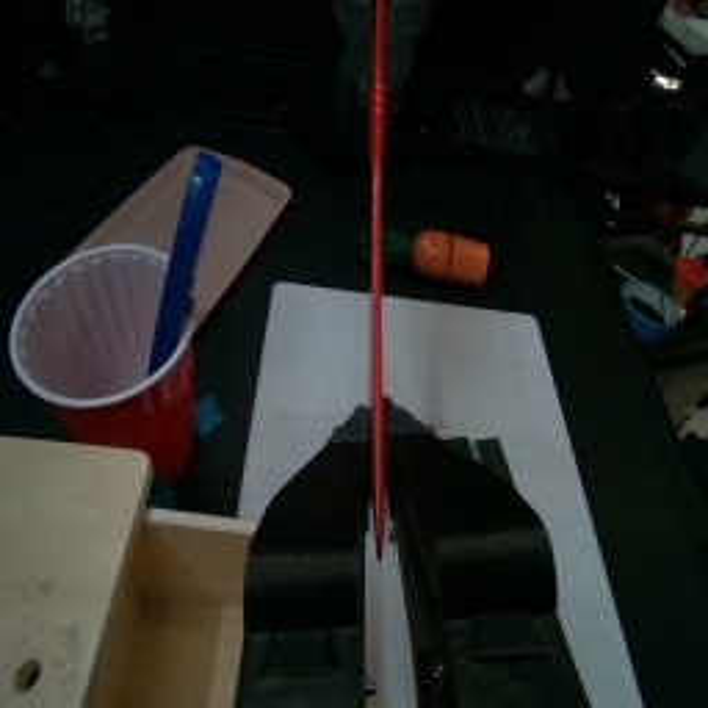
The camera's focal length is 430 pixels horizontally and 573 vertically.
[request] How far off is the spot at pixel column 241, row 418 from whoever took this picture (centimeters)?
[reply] 30.8 centimeters
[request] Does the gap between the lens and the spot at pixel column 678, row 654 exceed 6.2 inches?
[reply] Yes
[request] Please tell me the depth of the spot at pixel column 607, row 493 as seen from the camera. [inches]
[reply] 12.1 inches
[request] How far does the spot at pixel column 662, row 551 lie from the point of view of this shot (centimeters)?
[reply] 28.8 centimeters
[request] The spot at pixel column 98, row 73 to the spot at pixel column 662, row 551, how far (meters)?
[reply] 0.744 meters
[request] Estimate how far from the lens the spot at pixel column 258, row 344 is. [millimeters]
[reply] 347 millimeters
